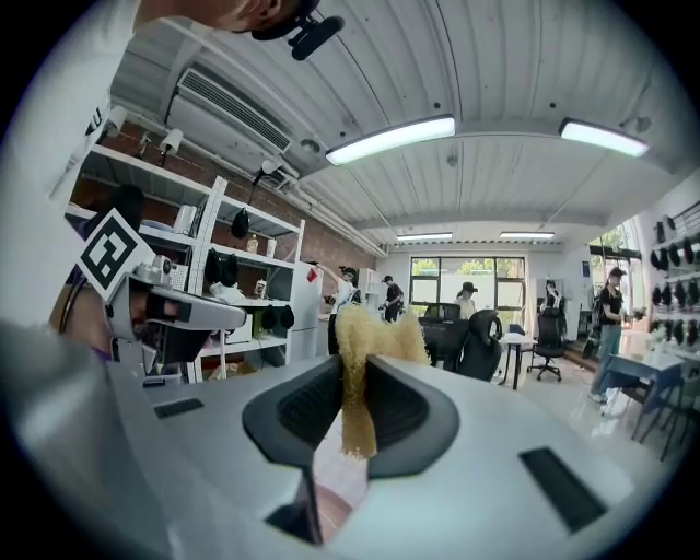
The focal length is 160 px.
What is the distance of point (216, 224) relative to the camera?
58.19 inches

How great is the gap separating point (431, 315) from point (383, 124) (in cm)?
195.6

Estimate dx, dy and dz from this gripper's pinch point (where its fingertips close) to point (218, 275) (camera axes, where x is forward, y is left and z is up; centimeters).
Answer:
(91.3, 103.1, 5.4)

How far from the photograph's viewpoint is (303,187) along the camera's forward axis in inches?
100.71

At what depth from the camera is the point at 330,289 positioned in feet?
11.364

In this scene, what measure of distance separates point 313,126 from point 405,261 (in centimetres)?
419.6

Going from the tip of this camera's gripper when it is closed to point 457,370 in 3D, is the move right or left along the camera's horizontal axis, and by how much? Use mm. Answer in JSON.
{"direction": "right", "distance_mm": 664}

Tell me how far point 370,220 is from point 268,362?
132.33 inches

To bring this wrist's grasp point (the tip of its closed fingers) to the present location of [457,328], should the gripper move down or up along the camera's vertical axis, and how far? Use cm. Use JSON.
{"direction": "down", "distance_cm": 38.8}

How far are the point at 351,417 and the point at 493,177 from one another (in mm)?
2922

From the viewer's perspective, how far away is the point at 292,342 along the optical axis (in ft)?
5.879

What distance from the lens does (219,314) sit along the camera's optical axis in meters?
0.132

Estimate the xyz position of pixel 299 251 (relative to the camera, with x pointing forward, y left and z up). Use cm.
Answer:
(182.3, 66.0, 28.0)

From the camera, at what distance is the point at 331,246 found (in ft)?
11.255

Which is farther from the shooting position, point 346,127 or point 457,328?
point 346,127

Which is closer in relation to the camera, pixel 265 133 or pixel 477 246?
pixel 265 133

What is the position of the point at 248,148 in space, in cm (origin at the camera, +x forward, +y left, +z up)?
(129.5, 114.1, 134.9)

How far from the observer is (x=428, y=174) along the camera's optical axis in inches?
79.51

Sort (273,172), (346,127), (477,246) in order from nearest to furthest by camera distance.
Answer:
(346,127)
(273,172)
(477,246)

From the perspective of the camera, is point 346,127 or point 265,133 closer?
point 265,133

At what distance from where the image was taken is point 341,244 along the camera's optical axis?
3733 millimetres

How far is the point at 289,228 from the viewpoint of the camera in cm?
170.8

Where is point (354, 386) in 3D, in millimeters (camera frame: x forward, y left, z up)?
(94, 1, -72)

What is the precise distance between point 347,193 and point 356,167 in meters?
0.654

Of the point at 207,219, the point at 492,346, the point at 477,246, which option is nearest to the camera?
the point at 492,346

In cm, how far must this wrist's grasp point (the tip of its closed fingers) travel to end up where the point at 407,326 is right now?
4.7

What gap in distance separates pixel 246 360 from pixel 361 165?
294.5 cm
